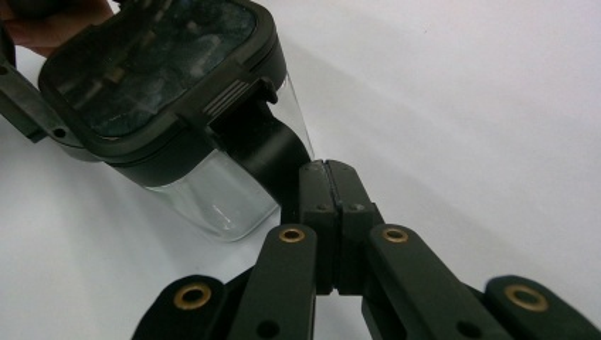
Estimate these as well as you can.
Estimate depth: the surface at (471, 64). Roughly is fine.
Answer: 189 mm
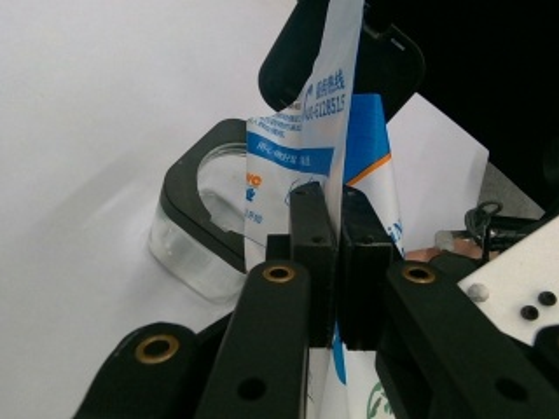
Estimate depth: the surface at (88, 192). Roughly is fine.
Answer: 248 mm
